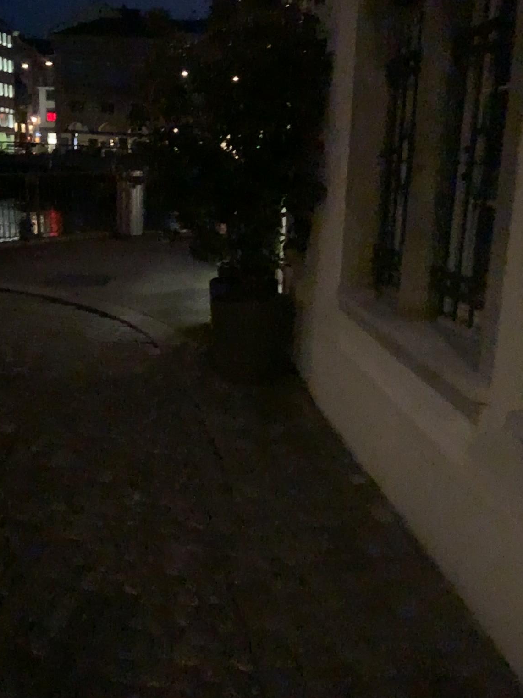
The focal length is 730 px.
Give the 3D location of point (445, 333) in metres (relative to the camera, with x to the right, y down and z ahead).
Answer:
(0.69, -0.06, 2.73)

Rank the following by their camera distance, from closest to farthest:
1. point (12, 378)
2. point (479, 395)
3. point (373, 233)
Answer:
point (479, 395)
point (373, 233)
point (12, 378)

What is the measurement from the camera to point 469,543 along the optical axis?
2274 mm

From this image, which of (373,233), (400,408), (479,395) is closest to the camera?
(479,395)

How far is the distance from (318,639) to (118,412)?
7.27 ft

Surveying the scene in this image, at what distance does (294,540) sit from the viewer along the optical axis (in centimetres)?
274

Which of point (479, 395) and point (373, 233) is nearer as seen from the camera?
point (479, 395)

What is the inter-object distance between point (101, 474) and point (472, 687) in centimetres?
183

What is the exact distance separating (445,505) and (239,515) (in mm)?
851

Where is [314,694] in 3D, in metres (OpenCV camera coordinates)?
(0.14, 0.90, 1.93)

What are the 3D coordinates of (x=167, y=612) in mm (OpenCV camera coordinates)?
(-289, 803, 2254)

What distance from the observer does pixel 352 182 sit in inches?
155

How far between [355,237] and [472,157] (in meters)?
1.36

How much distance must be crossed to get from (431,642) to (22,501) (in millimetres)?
1669

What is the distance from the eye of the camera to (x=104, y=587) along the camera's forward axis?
2.36m

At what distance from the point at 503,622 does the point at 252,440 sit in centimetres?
190

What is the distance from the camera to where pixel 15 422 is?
3845mm

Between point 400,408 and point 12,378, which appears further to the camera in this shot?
point 12,378

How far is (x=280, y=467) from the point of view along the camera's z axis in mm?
3428

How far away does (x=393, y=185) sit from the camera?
346cm

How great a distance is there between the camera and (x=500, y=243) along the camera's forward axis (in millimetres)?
2378

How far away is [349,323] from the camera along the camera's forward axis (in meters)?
3.65
